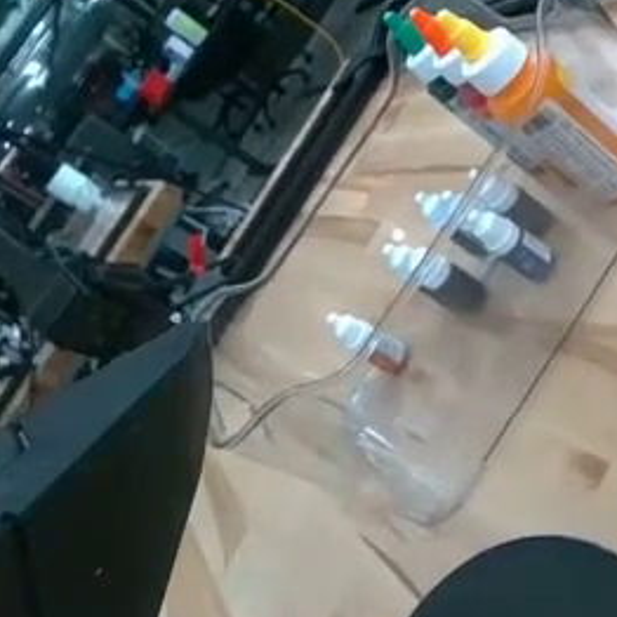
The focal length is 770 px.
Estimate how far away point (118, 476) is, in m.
0.073
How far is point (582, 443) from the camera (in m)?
0.299
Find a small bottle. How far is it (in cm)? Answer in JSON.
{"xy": [446, 281], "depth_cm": 38.6}
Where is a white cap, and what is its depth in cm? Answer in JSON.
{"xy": [498, 69], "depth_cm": 35.1}
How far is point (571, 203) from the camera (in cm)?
37.1
